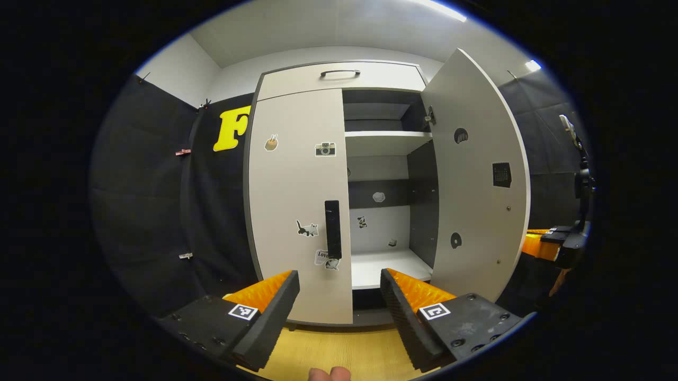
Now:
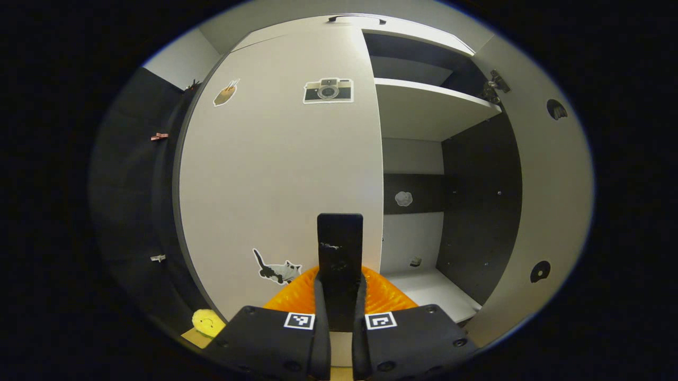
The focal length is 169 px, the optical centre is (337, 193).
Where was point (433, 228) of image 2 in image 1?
[402, 217]
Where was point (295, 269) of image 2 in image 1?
[314, 227]
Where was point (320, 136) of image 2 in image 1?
[323, 172]
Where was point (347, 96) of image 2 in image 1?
[333, 153]
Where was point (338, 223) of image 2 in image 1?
[330, 203]
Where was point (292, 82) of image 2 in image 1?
[307, 139]
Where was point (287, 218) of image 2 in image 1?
[311, 204]
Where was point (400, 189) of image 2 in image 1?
[376, 191]
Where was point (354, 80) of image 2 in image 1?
[336, 141]
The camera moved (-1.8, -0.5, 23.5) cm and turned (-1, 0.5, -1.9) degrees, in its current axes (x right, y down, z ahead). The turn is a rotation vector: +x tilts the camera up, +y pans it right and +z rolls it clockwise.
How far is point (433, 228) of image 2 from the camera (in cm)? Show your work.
Match in image 1: (402, 217)
Lens distortion: too large to triangulate
Depth ~ 43.6 cm
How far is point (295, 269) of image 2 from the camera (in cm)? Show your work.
Match in image 1: (314, 227)
Lens distortion: too large to triangulate
Depth ~ 15.0 cm
